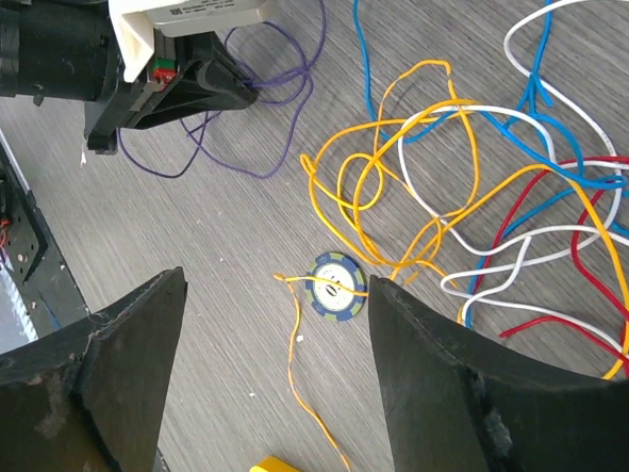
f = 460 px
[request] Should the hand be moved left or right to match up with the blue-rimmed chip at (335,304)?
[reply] Relative to the end effector, the blue-rimmed chip at (335,304) falls on the right.
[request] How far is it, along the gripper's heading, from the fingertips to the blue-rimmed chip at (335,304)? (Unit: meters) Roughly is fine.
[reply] Measured along the approach axis, the fingertips are short of the blue-rimmed chip at (335,304) by 0.06 m.
